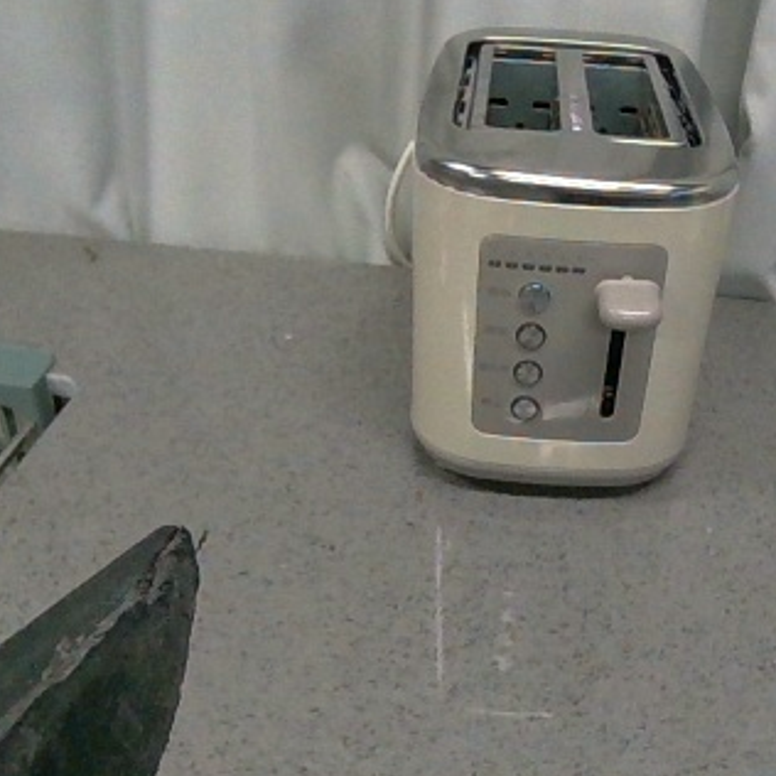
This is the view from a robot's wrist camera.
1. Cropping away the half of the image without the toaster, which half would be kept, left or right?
right
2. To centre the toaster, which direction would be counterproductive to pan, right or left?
left
